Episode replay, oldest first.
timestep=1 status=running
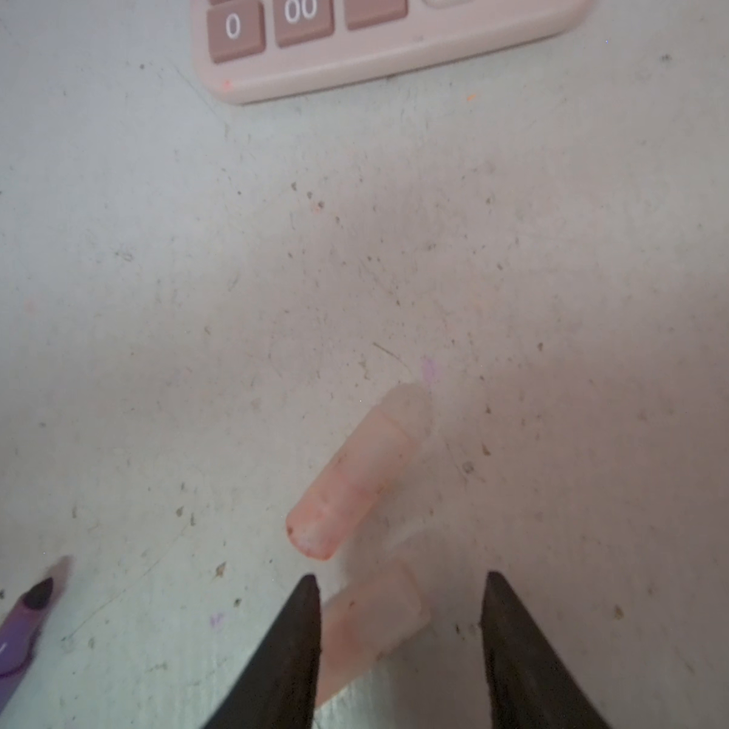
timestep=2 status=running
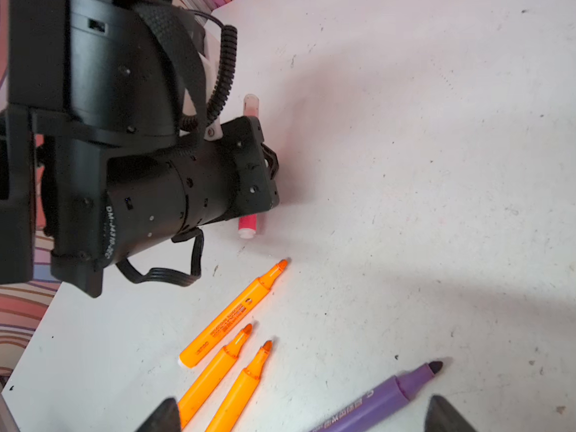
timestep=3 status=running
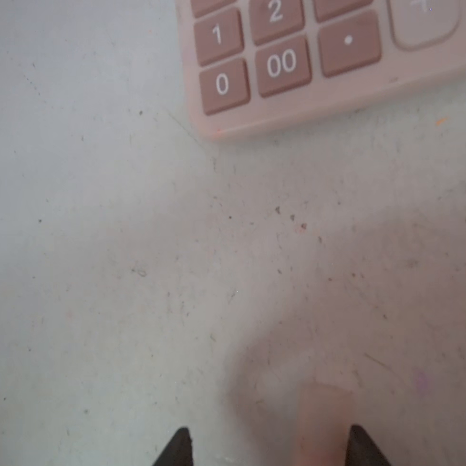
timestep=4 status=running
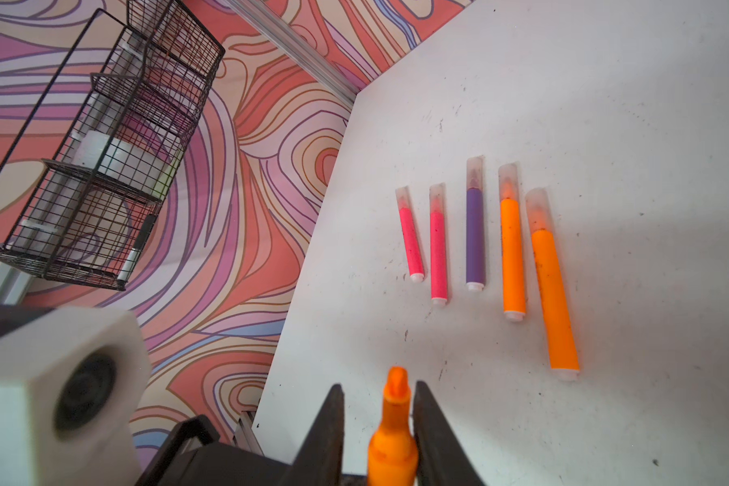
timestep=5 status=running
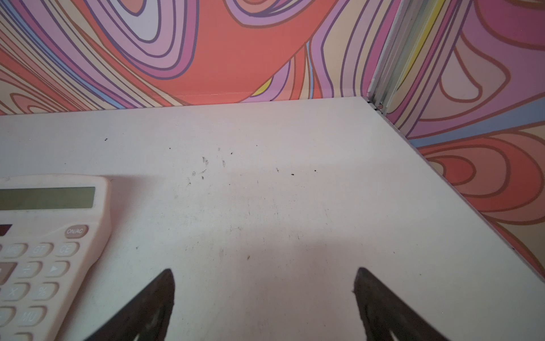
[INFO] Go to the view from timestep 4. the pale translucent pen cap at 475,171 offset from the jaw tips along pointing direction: 22.4cm
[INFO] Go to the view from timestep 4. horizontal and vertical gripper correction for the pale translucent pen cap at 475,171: right by 11.0cm / up by 2.0cm
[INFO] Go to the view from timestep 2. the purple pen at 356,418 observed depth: 18.7cm
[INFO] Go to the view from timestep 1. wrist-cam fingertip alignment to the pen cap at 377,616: left by 0.3cm / down by 1.4cm
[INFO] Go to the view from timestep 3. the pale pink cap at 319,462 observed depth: 10.2cm
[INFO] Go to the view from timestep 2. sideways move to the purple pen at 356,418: right by 3.5cm
